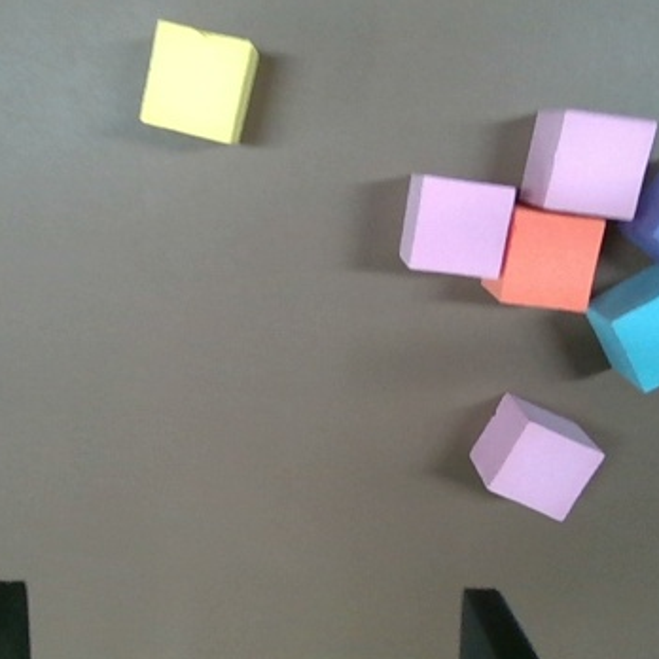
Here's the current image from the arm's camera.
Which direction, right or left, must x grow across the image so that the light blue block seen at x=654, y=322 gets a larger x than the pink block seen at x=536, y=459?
Right.

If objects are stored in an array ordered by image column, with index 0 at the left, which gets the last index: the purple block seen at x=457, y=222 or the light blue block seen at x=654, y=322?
The light blue block.

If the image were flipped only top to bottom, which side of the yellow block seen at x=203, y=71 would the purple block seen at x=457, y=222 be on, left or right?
Right.

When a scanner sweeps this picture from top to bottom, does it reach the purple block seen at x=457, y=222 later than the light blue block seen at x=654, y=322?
No.

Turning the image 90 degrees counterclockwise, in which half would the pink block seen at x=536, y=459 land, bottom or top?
Top.

